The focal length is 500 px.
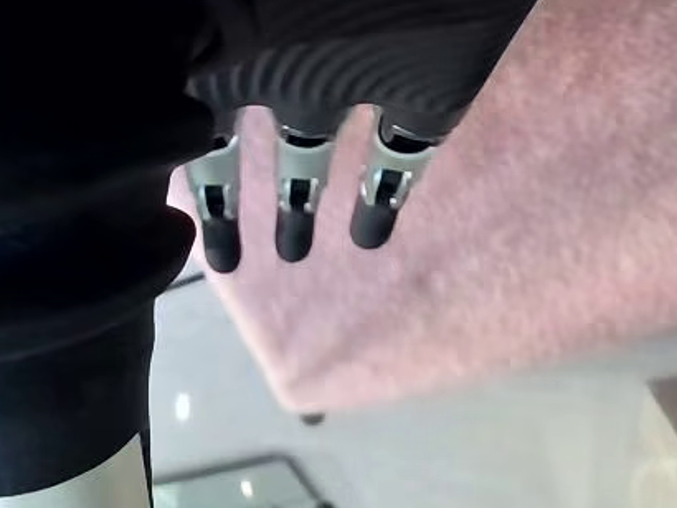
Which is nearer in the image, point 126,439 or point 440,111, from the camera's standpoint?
point 126,439

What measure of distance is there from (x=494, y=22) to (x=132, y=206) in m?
0.06

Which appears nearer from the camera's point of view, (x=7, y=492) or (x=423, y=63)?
(x=7, y=492)

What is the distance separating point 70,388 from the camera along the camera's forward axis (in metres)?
0.06

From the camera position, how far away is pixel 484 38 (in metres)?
0.08

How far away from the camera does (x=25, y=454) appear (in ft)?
0.19

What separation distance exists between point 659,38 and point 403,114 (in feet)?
0.58

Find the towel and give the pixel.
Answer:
(582, 183)

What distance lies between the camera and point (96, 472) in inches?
2.69

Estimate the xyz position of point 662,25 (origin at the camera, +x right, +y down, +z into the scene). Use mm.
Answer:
(128, -90, 225)

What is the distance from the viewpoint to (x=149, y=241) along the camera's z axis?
0.06 m

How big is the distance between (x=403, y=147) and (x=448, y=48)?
6.1cm

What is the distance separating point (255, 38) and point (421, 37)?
25 mm

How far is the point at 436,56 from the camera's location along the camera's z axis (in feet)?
0.26

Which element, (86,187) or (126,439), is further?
(126,439)

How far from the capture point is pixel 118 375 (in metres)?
0.07

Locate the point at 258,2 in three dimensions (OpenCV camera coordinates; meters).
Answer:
(-0.009, -0.028, 0.059)

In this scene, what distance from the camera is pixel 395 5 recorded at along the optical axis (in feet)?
0.22
